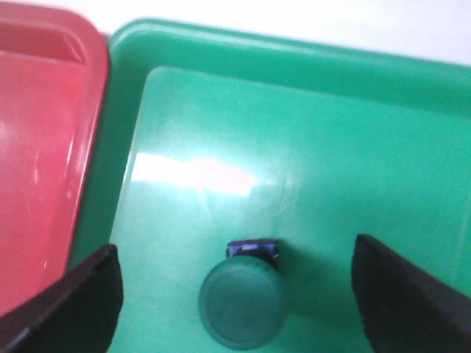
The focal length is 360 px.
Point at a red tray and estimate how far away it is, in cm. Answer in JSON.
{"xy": [53, 53], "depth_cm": 24.6}
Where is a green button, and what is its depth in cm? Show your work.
Location: (243, 303)
Edges: (199, 302), (285, 302)
Size in pixels = 285 − 199 = 86 px
True size ≈ 3.5 cm
Depth = focal length × true size ÷ size in pixels = 360 × 3.5 ÷ 86 = 14.7 cm
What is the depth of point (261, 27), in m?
0.237
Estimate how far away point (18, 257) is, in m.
0.247
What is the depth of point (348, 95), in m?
0.225
